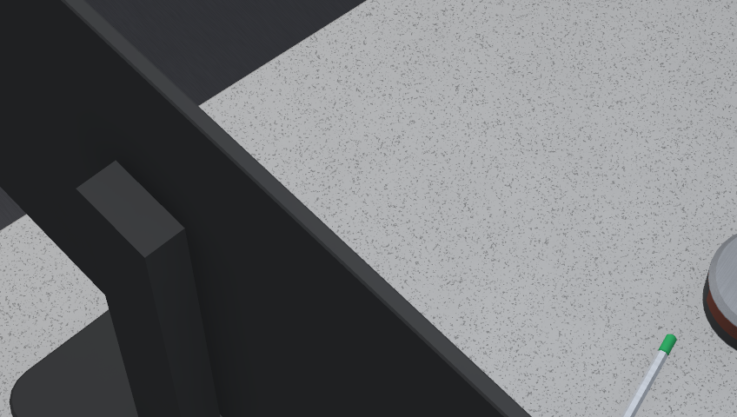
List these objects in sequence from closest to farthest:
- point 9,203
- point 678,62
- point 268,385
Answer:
point 268,385
point 678,62
point 9,203

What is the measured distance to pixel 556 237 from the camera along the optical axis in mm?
1197

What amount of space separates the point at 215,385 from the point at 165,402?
0.101ft

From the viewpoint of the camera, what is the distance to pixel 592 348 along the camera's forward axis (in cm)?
115.0

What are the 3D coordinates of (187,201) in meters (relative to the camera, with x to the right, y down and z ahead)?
(-0.086, -0.004, 0.849)

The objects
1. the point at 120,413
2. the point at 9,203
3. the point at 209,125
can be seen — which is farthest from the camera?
the point at 9,203

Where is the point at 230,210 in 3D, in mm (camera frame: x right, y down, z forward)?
(-62, 1, 806)

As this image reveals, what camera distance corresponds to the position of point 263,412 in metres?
0.97

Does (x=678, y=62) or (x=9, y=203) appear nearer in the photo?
(x=678, y=62)

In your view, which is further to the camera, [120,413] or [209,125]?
[120,413]

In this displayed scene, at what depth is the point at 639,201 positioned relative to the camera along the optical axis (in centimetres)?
121.2

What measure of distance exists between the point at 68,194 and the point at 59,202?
3.0 cm

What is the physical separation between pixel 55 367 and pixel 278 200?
430mm

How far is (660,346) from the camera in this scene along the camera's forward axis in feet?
3.75

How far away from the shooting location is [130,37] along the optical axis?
2.25m

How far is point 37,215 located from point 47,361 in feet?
0.32

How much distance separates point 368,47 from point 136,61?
507mm

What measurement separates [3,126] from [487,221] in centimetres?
34.1

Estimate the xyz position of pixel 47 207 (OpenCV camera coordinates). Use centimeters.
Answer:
(-19.3, -0.1, 107.4)

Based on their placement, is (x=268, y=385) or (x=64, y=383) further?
(x=64, y=383)

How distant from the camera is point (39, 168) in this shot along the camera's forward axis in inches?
40.61

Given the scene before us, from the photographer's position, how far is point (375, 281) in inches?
28.74

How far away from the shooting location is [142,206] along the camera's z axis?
2.888 feet
